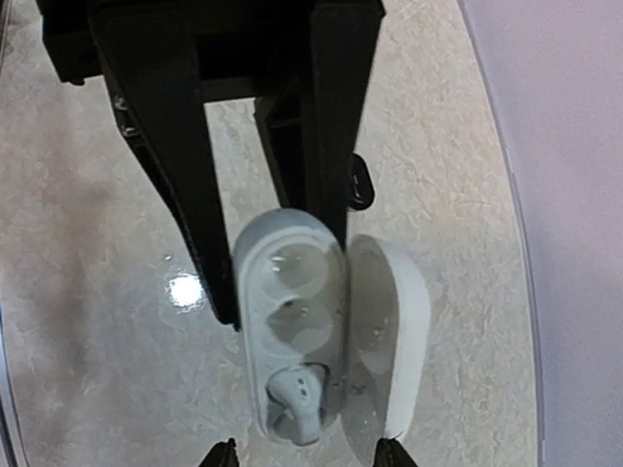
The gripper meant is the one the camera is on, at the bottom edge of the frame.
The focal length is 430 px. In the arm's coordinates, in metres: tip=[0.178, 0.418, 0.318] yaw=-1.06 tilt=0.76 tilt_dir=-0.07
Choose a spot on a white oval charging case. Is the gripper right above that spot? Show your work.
White oval charging case: at (337, 326)
Where the gripper would land: (291, 452)
Gap right in the picture ≈ 0.006 m
Gap up in the picture ≈ 0.033 m
Picture right, in the arm's axes = (cos(yaw), sin(yaw)) = (cos(-1.06), sin(-1.06)) = (0.489, -0.872)
Picture up, in the arm's axes = (-sin(yaw), cos(yaw)) = (0.872, 0.489)
Move = gap right × picture right + gap up × picture up = 0.006 × (0.489, -0.872) + 0.033 × (0.872, 0.489) = (0.032, 0.011) m
Goal = tip + move = (0.178, 0.418) + (0.032, 0.011) = (0.210, 0.429) m
Length of the move = √(0.032² + 0.011²) = 0.034 m
Lined up (within 0.02 m)? 0.034 ≥ 0.02, so no
